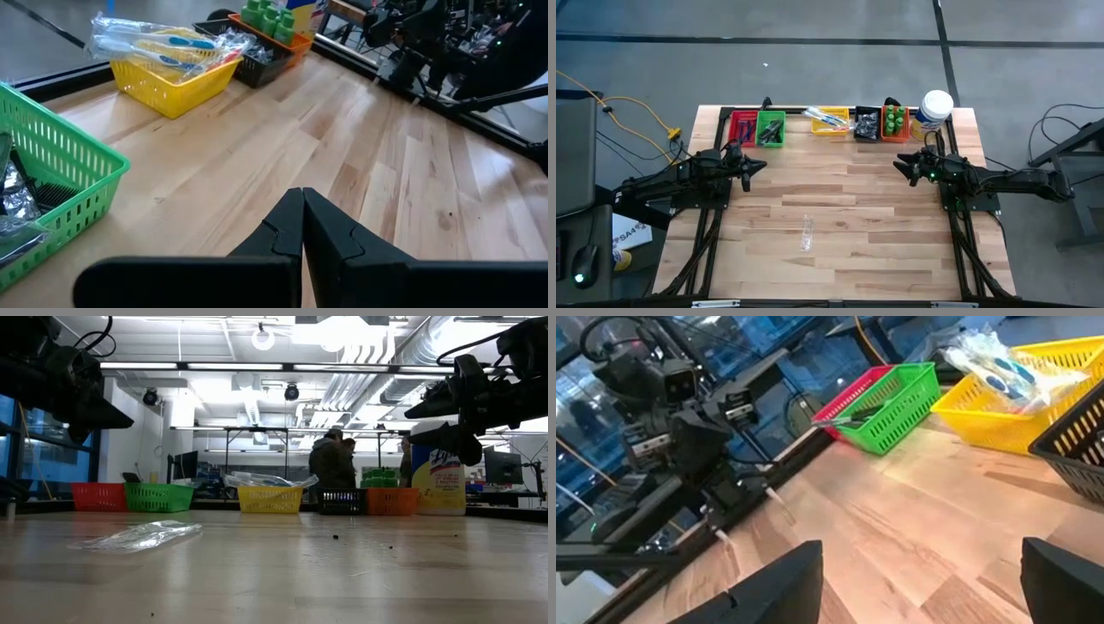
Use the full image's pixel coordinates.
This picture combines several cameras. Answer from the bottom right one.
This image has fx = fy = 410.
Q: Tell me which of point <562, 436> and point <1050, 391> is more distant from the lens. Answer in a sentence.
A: Seen from the camera, of point <562, 436> and point <1050, 391> the further one is point <562, 436>.
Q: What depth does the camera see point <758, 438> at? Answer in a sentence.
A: The camera's distance to point <758, 438> comes out to 12.9 feet.
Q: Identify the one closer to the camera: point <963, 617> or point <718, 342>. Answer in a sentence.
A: Of point <963, 617> and point <718, 342>, the camera is closer to point <963, 617>.
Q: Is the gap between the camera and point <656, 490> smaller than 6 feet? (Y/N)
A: Y
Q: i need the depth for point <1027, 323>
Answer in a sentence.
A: Point <1027, 323> has a depth from the camera of 10.0 feet.
